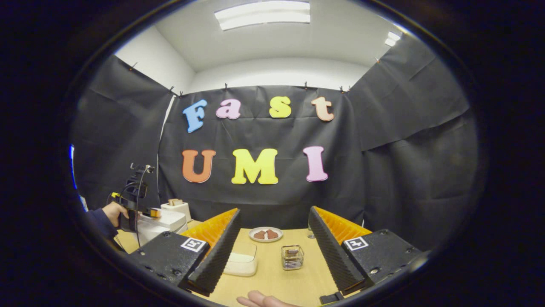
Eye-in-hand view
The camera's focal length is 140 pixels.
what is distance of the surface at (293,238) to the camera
About 66.4 cm.
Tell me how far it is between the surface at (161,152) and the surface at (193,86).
They're about 161.5 cm apart.
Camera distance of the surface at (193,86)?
About 181.1 cm from the camera.
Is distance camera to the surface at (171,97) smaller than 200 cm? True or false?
True
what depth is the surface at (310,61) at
Estimated at 173.1 cm.
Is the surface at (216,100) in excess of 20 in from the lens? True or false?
True
